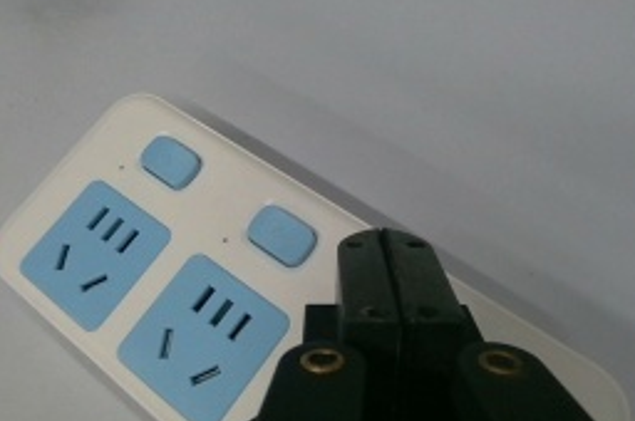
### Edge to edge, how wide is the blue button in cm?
Approximately 1.2 centimeters.

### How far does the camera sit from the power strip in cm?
Around 14.4 centimeters.

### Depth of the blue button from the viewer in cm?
Approximately 14.0 centimeters.

